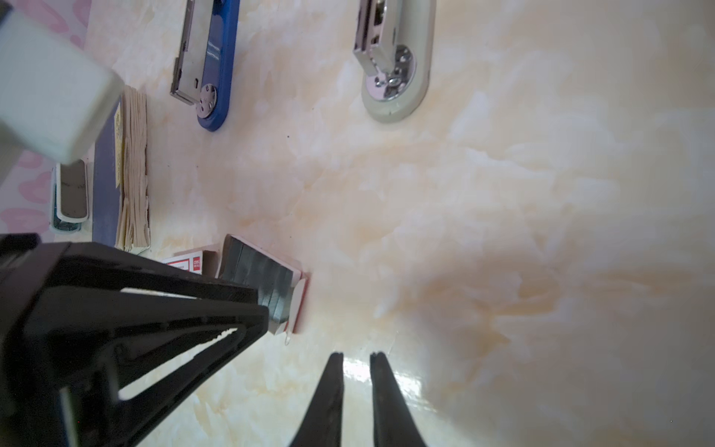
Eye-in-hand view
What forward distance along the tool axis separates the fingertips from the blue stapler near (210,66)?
Roughly 19.1 centimetres ahead of the tips.
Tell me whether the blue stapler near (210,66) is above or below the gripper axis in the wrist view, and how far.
Jog 10.5 centimetres up.
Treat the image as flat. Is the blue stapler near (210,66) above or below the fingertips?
In the image, the blue stapler near (210,66) is above the fingertips.
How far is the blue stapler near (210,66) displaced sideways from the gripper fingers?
My estimate is 12.2 centimetres to the left.
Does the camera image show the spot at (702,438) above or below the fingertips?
In the camera image, the spot at (702,438) is below the fingertips.
